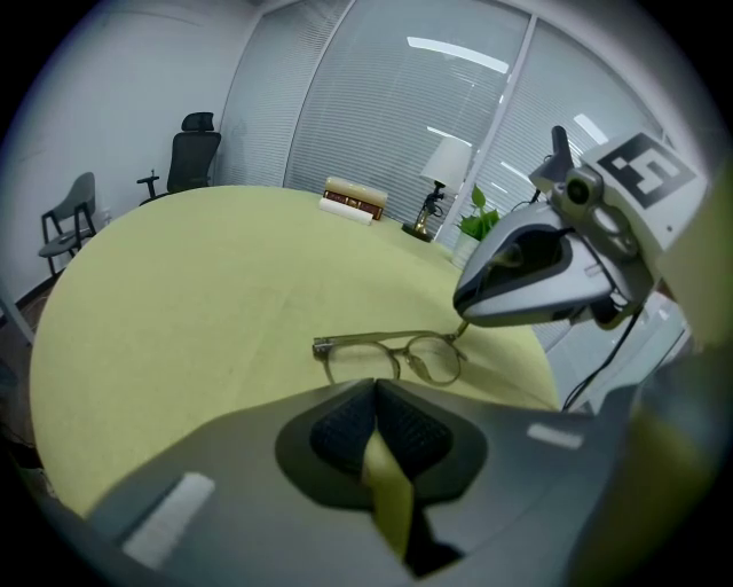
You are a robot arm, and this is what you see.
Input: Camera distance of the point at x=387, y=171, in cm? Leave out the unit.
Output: 79.3
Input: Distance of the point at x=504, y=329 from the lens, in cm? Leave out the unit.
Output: 26.7
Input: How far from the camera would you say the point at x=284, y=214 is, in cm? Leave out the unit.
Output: 34.8
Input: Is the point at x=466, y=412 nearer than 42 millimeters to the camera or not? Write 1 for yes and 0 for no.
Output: 0
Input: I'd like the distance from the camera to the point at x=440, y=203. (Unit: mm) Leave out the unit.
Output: 765
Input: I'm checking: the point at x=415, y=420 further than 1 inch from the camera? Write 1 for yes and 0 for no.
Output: 1
